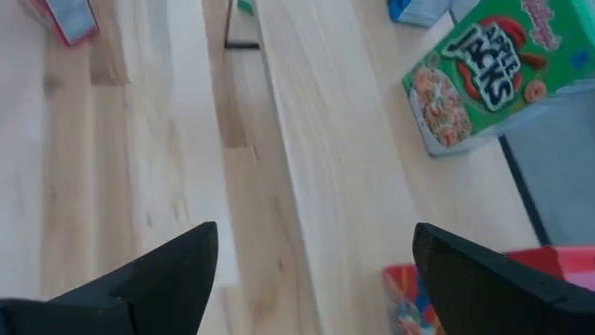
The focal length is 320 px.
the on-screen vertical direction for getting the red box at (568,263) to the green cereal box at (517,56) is up
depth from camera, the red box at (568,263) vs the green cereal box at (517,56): closer
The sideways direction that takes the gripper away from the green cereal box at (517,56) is left.
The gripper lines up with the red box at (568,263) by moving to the right.
